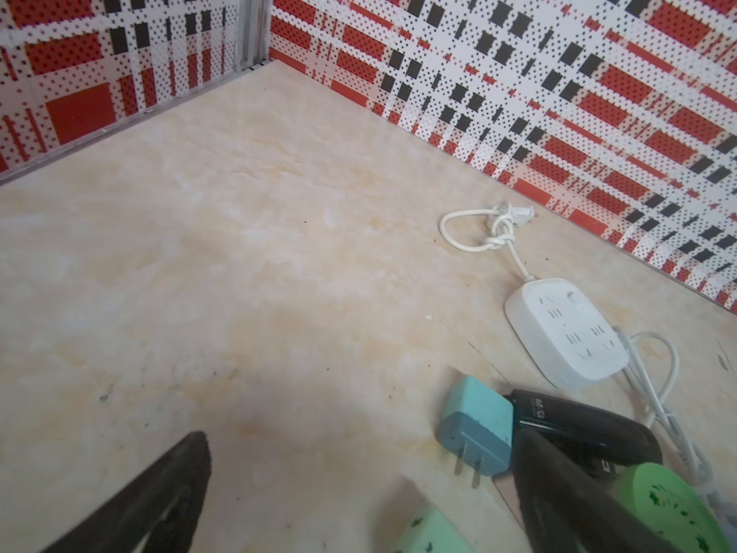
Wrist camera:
Which is farther out, the surface at 712,295 or the surface at 601,291? -> the surface at 712,295
Give the depth of the surface at 590,514 relative to the camera. Roughly is fine. -> ~0.07 m
Tell me the distance from the camera to the surface at 593,197. Roughly is fine. -> ~0.55 m
Distance of the surface at 14,114 from the lens? Roughly is fine. -> ~0.25 m
Say whether the surface at 151,295 is located less than 0.09 m from the camera that shot this. Yes or no? -> no
If I drew a straight line from the surface at 590,514 to the surface at 151,295, how long would it be? Roughly is fine. -> ~0.24 m
Where along the depth axis is the surface at 72,46, counting from the camera? Roughly is fine. -> ~0.27 m
